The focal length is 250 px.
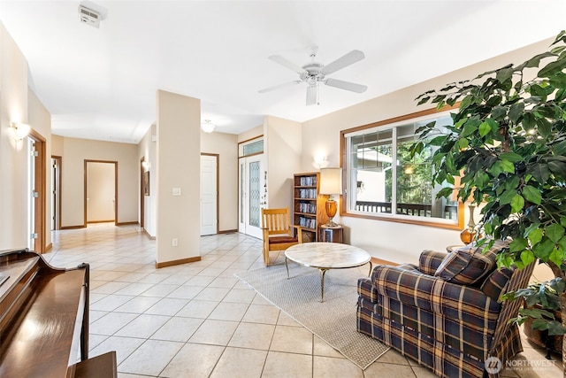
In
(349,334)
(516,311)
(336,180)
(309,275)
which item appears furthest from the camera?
(336,180)

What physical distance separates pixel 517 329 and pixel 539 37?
2.70m

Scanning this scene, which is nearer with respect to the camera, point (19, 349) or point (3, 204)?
point (19, 349)

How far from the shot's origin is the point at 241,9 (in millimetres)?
2043

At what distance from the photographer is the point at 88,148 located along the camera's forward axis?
7238 millimetres

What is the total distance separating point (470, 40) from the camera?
97.0 inches

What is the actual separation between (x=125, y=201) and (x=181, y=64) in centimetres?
640

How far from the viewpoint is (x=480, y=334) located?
1.42m

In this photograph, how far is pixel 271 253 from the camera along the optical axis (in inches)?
181

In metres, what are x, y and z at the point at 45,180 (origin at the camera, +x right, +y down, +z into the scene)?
(-4.28, -0.16, 4.45)

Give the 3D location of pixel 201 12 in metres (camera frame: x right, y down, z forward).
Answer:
(-0.69, -1.49, 2.09)

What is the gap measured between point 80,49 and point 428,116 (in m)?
4.26

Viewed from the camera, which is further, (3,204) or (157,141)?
(157,141)

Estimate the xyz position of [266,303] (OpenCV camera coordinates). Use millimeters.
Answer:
(-174, 1214, 2627)

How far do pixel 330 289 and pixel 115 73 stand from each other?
386 cm

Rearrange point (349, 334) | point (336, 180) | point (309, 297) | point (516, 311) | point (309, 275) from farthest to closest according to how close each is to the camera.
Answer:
1. point (336, 180)
2. point (309, 275)
3. point (309, 297)
4. point (349, 334)
5. point (516, 311)

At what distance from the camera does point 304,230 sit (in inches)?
191

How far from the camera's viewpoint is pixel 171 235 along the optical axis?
3764mm

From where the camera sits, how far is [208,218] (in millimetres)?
6148

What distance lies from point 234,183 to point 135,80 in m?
3.52

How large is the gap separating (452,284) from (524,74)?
8.16ft

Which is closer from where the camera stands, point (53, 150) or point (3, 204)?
point (3, 204)

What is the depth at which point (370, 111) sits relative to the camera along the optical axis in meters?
4.06
